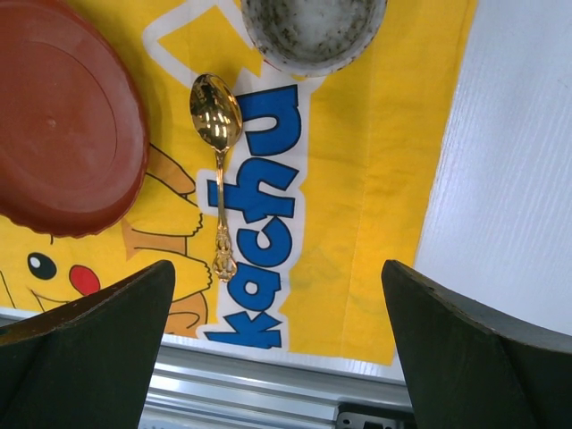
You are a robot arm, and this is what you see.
| sideways offset of the grey speckled bowl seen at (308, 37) from fingertips | 0.018 metres right |
| the plate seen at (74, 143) offset from the gripper tips along pointing direction | 0.130 metres |
| the spoon forward separation from the gripper tips along the tool axis | 0.108 metres |
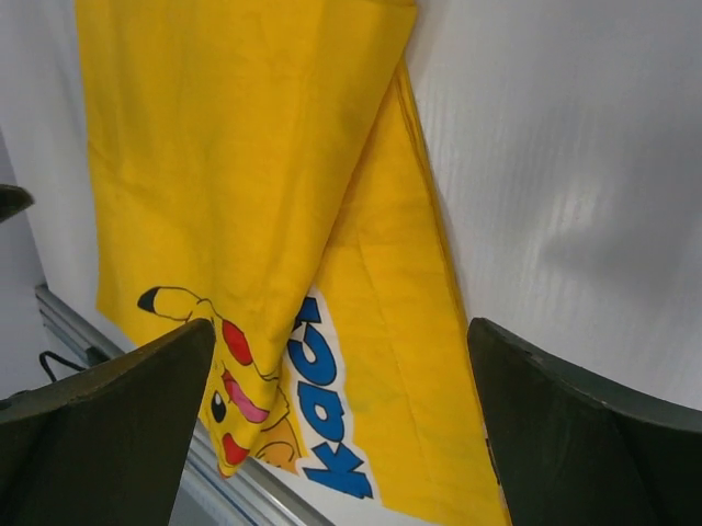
| sideways offset of the cloth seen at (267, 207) from fingertips | 0.046 metres left |
| the cloth offset from the gripper tips along pointing direction | 0.113 metres |
